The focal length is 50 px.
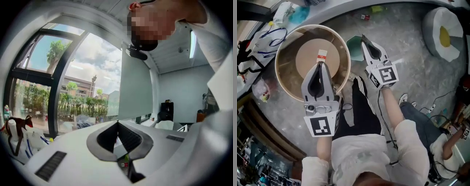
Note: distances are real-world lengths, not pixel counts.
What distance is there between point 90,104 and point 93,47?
93.6 cm

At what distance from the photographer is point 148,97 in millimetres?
1561

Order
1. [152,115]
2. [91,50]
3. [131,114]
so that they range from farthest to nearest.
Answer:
[152,115] → [131,114] → [91,50]

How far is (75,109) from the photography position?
600 mm

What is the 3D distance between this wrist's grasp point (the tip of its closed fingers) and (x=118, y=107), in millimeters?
733

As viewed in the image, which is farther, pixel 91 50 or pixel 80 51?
pixel 91 50

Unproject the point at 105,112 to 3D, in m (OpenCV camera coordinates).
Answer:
(-0.169, 0.307, 0.848)

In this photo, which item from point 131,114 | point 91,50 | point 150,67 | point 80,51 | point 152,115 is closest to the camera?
point 80,51

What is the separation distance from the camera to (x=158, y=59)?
181.1cm

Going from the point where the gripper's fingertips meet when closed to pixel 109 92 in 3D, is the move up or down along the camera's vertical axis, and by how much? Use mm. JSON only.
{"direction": "up", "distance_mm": 68}

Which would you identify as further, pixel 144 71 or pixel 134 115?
pixel 144 71

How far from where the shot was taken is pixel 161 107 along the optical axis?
1.926 m

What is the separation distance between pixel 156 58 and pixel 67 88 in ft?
9.787

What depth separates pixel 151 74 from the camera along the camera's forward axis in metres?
2.064

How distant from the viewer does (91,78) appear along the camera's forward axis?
2.383ft

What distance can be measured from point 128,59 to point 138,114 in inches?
49.61

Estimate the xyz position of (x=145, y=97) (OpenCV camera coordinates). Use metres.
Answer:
(0.809, 0.106, 1.421)

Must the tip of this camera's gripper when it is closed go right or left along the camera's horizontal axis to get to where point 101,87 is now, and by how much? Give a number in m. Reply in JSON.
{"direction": "left", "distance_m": 0.227}

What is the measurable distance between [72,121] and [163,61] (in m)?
3.454

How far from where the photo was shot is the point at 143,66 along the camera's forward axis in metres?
1.677

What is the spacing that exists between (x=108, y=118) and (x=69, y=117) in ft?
1.914

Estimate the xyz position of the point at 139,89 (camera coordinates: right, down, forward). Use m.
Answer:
(0.578, -0.112, 1.278)

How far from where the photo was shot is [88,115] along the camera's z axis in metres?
0.705

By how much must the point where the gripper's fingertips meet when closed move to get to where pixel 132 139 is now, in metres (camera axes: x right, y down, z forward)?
(0.014, 0.011, -0.048)

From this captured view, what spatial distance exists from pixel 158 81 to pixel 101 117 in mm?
2864

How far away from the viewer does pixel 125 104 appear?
0.923 m

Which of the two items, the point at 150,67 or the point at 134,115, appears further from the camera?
the point at 150,67
